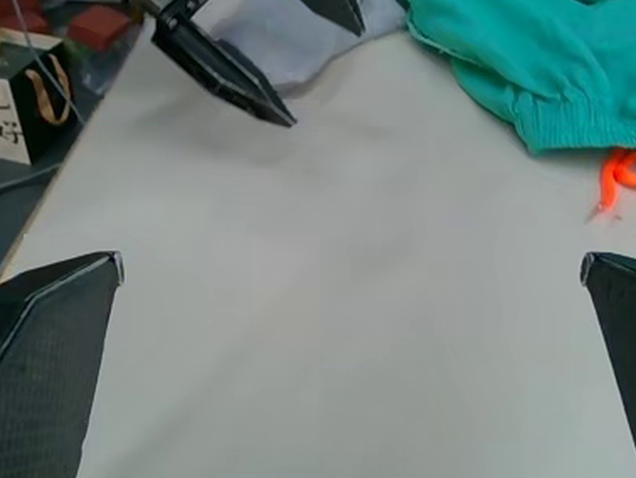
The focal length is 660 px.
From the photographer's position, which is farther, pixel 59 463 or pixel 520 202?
pixel 520 202

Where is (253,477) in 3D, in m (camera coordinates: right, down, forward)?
(-0.020, 0.072, 0.202)

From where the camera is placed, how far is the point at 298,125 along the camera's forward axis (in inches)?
13.81

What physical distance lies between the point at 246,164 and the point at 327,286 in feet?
0.302

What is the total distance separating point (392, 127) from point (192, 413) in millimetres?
198

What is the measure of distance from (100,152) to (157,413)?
0.162m

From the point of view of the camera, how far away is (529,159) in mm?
336

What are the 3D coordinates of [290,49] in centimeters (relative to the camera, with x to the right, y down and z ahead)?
(-1.7, -11.3, 38.8)

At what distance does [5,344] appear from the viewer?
0.067 metres

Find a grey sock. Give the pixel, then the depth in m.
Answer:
[285,27], 0.405 m

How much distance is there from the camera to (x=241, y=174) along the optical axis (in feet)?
1.046

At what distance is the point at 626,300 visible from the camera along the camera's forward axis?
0.091 m

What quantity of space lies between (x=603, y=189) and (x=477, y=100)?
0.301 feet

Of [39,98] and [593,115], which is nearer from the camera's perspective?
[593,115]

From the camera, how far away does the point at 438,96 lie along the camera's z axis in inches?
14.93

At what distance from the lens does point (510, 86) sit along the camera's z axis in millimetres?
369

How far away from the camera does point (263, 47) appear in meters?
0.386

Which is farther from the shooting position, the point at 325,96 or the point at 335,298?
the point at 325,96
